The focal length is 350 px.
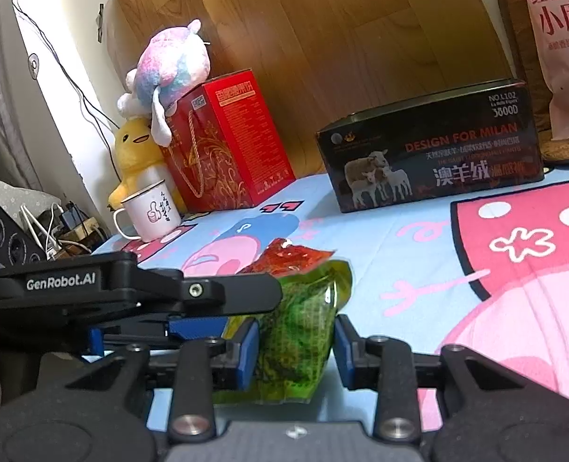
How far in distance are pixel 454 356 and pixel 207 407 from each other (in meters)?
0.06

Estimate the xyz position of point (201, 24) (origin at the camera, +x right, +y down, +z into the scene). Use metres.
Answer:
(-0.152, -0.373, 0.543)

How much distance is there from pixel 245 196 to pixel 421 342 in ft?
1.30

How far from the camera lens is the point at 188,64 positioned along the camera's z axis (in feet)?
1.65

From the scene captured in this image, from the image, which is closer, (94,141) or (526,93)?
(526,93)

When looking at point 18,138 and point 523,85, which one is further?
point 18,138

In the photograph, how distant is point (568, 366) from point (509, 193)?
18.0 centimetres

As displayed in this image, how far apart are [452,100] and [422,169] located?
2.65 inches

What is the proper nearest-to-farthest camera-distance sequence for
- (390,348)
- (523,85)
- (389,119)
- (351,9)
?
1. (390,348)
2. (523,85)
3. (389,119)
4. (351,9)

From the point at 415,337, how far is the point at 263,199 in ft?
1.29

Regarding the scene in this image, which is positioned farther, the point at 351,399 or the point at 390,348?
the point at 351,399

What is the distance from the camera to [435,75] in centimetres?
39.6

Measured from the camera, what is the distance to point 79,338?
0.15m

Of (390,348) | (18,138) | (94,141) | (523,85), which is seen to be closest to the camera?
(390,348)

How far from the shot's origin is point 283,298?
0.483 ft

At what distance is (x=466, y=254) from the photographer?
0.20 meters

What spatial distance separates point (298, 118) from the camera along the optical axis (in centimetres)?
54.8

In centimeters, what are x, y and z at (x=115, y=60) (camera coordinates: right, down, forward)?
(-41.1, -41.5, 71.0)

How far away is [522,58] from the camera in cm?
31.7

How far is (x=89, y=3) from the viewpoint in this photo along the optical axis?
0.65 meters

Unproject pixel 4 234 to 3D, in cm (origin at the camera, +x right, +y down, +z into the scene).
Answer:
(-16.5, 0.0, 15.9)

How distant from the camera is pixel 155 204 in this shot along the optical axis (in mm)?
564

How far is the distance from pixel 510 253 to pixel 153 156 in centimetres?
59.8
